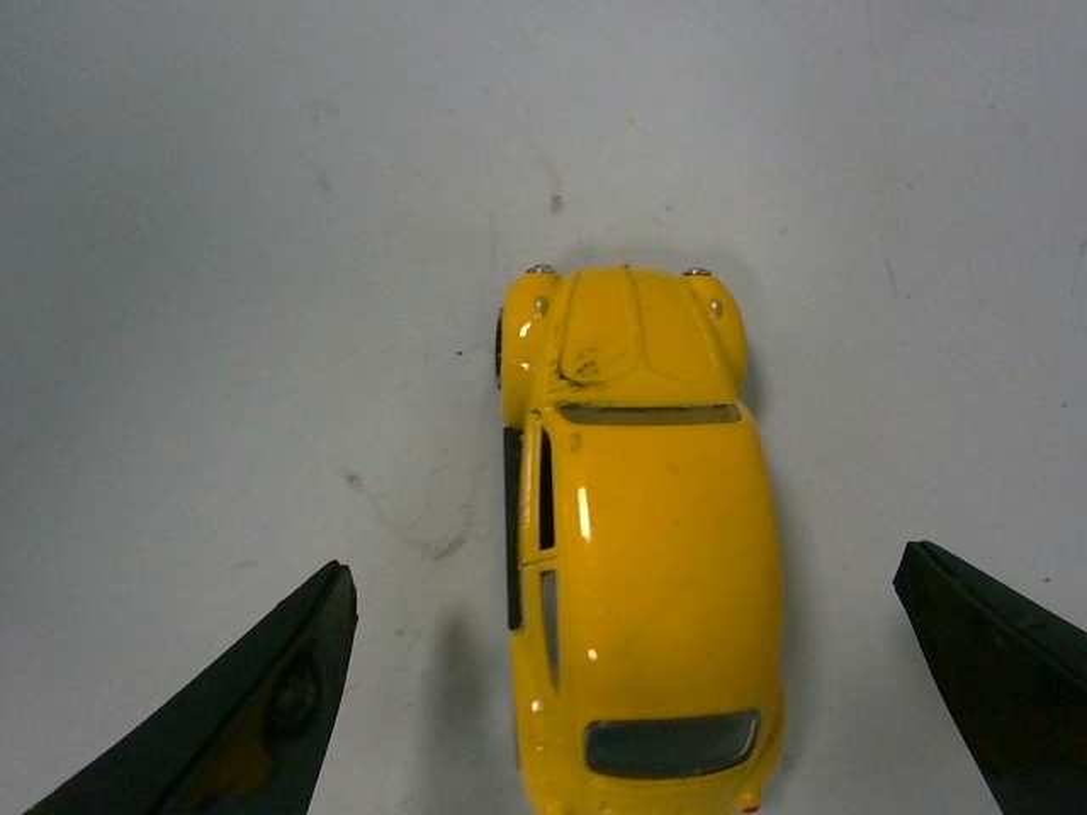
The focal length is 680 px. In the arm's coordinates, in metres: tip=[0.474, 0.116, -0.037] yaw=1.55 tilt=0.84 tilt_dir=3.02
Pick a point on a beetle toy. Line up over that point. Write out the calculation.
Beetle toy: pixel (644, 544)
Where the gripper would land: (597, 567)
Offset right in the image ≈ 0.005 m
Offset up in the image ≈ 0.002 m
Image right, in the arm's axes = (cos(yaw), sin(yaw)) = (cos(1.55), sin(1.55)) = (0.021, 1.000)
Image up, in the arm's axes = (-sin(yaw), cos(yaw)) = (-1.000, 0.021)
Move = offset right × image right + offset up × image up = 0.005 × (0.021, 1.000) + 0.002 × (-1.000, 0.021) = (-0.002, 0.005) m
Goal = tip + move = (0.474, 0.116) + (-0.002, 0.005) = (0.472, 0.121) m
Length of the move = √((-0.002)² + 0.005²) = 0.005 m
Already lined up (within 0.02 m)? 0.005 < 0.02, so yes
